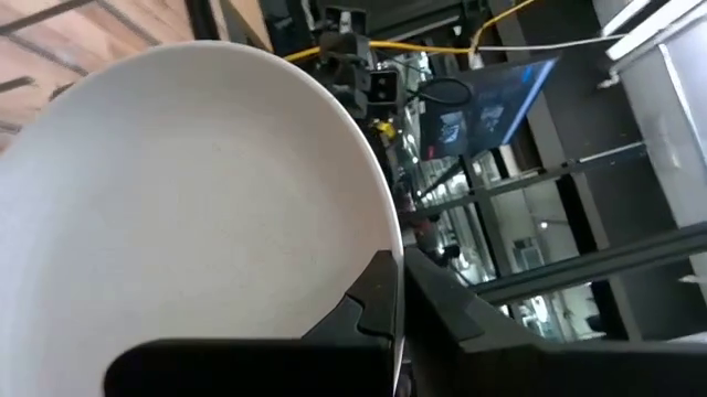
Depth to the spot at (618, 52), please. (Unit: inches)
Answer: The camera is 107.1 inches from the spot at (618, 52).
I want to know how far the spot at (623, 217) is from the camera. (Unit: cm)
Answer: The camera is 268.2 centimeters from the spot at (623, 217).
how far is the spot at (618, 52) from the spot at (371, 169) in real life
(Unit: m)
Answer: Roughly 3.480 meters.
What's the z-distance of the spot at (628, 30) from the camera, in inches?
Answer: It's roughly 104.0 inches from the lens.
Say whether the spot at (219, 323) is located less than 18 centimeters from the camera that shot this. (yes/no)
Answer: Yes.
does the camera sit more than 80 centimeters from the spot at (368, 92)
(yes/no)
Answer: No.
